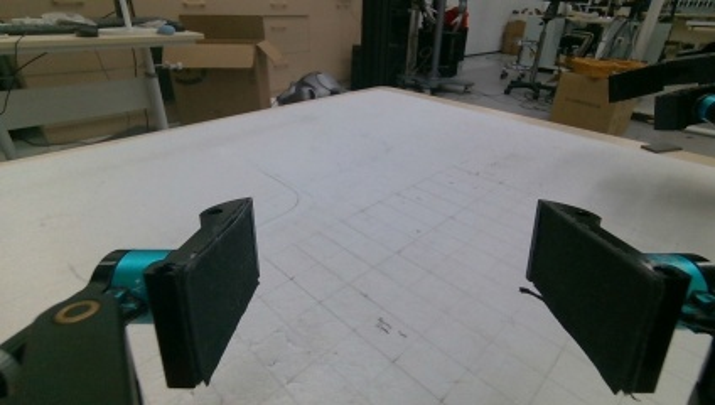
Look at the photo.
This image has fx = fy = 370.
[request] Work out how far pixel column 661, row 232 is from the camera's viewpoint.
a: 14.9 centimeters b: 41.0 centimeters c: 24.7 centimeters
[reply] c: 24.7 centimeters
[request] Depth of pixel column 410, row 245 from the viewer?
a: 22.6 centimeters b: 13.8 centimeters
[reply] a: 22.6 centimeters
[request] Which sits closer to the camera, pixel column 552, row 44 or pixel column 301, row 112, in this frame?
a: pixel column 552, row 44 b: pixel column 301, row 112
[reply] b: pixel column 301, row 112
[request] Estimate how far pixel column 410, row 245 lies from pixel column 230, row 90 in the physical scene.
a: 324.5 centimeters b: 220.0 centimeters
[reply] b: 220.0 centimeters
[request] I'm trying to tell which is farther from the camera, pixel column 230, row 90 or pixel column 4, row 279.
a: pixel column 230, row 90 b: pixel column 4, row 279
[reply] a: pixel column 230, row 90
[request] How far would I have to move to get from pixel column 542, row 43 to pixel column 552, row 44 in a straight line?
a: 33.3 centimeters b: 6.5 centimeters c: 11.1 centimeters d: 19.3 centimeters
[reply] a: 33.3 centimeters
